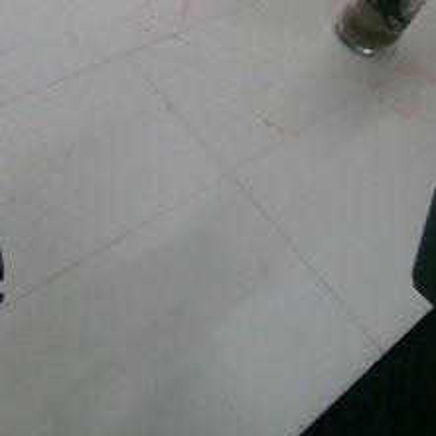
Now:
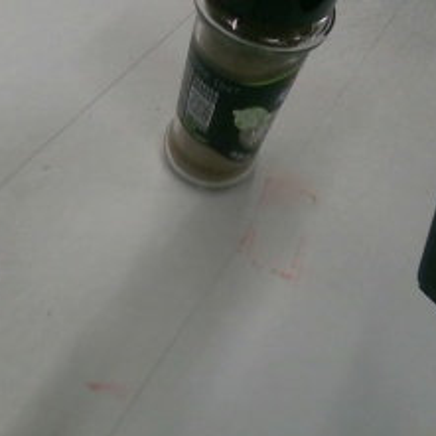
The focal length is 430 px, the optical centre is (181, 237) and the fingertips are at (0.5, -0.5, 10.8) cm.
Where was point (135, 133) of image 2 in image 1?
[319, 8]
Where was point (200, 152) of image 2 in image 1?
[366, 15]
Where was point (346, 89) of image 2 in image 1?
out of view
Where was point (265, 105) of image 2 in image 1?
out of view
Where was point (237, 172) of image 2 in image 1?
[386, 41]
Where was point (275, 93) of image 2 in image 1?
out of view
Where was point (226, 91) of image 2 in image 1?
out of view
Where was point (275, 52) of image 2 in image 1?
out of view
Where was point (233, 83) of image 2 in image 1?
out of view
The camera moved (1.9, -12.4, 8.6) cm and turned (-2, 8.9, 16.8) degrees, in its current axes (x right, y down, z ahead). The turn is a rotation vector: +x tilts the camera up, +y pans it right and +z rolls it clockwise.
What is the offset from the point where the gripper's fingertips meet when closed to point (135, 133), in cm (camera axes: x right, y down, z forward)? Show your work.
Match in image 1: (319, 8)
Lens distortion: small
With the camera's turn undone = (319, 8) rotated by (2, -8.9, -16.8) degrees = (178, -26)
Disparity in y = -26 − 133 = -159 px
Pixels from centre = -26 − 237 = -263 px
Depth = (focal length × move down − pixels from centre × move ahead) ÷ disparity = (430 × (-12.4) − (-263) × 8.6) ÷ (-159) = (-5332 − (-2261.8)) ÷ (-159) = -3070.2 ÷ (-159) = 19.3 cm
Right of the camera = (x − centre x) × depth ÷ focal length = (135 − 181) × 19.3 ÷ 430 = -2.1 cm
Down from the camera = (y − centre y) × depth ÷ focal length = (133 − 237) × 19.3 ÷ 430 = -4.7 cm
Offset = (right, down, depth) − fingertips = (-2.1, -4.7, 19.3) − (0.5, -0.5, 10.8) = (-2.6, -4.2, 8.5) cm
Between the fingers? no
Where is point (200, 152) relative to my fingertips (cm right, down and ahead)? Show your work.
Match in image 1: (366, 15)
Lens distortion: small
With the camera's turn undone = (366, 15) rotated by (2, -8.9, -16.8) degrees = (224, -28)
Disparity in y = -28 − 152 = -180 px
Pixels from centre = -28 − 237 = -265 px
Depth = (focal length × move down − pixels from centre × move ahead) ÷ disparity = (430 × (-12.4) − (-265) × 8.6) ÷ (-180) = (-5332 − (-2279)) ÷ (-180) = -3053 ÷ (-180) = 17.0 cm
Right of the camera = (x − centre x) × depth ÷ focal length = (200 − 181) × 17.0 ÷ 430 = 0.8 cm
Down from the camera = (y − centre y) × depth ÷ focal length = (152 − 237) × 17.0 ÷ 430 = -3.4 cm
Offset = (right, down, depth) − fingertips = (0.8, -3.4, 17.0) − (0.5, -0.5, 10.8) = (0.3, -2.9, 6.2) cm
Between the fingers? no
